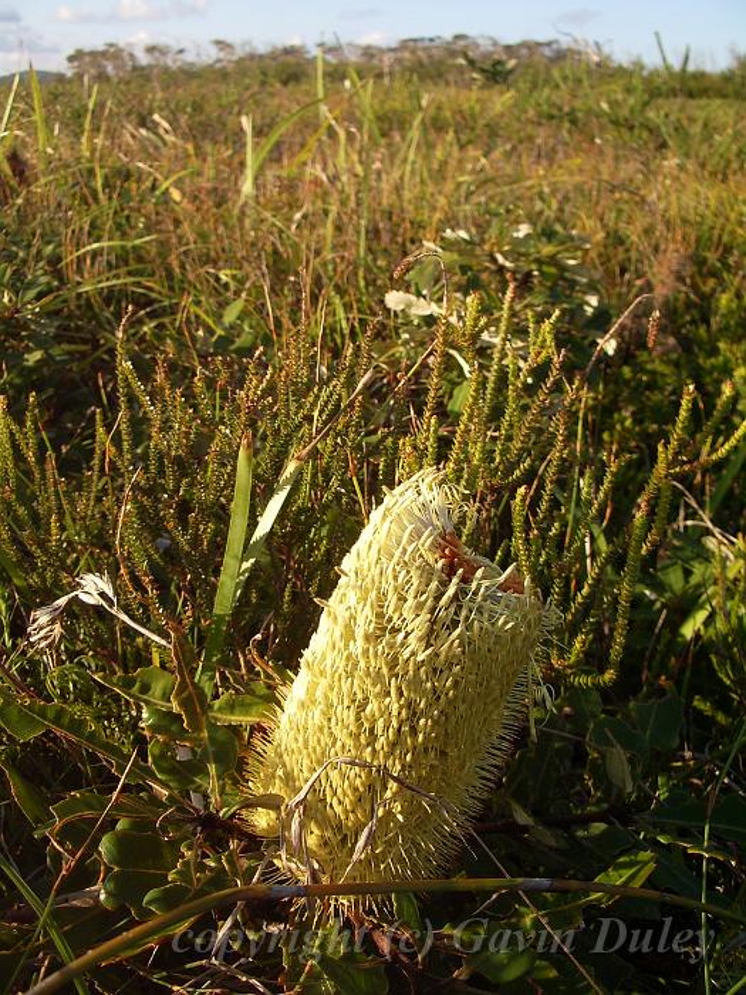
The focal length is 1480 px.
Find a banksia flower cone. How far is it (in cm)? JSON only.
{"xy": [399, 698], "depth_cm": 47.1}
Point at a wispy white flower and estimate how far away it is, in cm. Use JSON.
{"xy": [87, 594], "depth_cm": 55.8}
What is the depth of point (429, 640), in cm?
46.3
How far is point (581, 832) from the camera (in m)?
0.590
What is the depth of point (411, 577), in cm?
46.5
